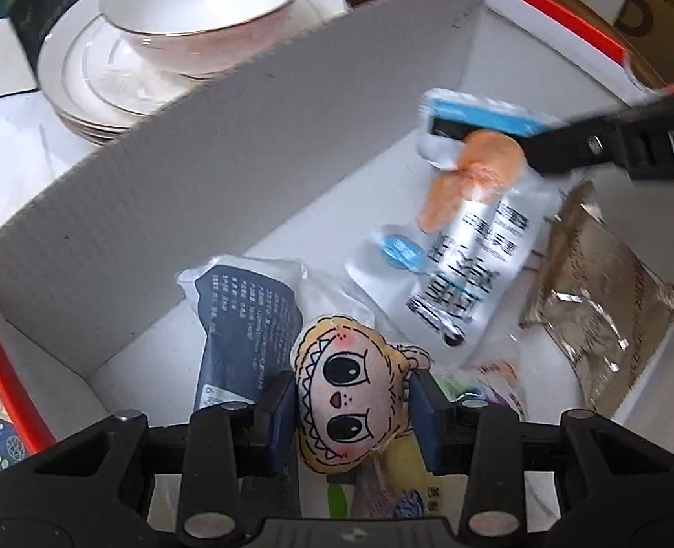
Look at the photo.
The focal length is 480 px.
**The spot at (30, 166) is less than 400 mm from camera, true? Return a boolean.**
true

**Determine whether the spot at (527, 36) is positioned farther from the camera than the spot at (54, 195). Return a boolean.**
true

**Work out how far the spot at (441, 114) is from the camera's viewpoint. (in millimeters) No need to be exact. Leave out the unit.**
200

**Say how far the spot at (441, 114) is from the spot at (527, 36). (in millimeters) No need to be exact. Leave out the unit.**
82

